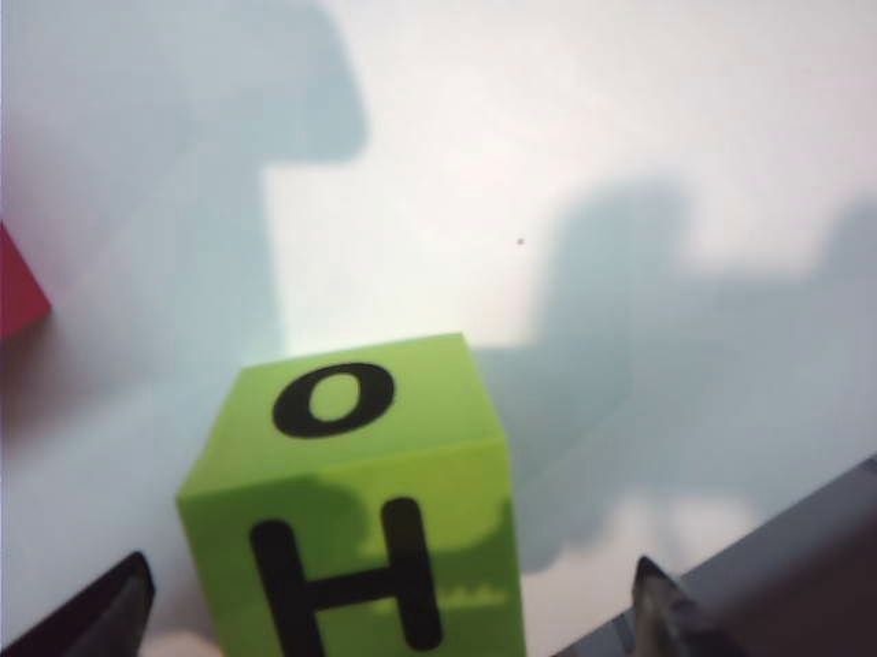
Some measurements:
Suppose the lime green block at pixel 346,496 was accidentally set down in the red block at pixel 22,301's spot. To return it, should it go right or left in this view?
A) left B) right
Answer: B)
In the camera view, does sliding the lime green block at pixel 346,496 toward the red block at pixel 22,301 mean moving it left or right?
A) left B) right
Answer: A)
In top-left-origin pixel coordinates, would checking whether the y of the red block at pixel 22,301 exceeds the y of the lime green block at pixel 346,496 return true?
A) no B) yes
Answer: A)
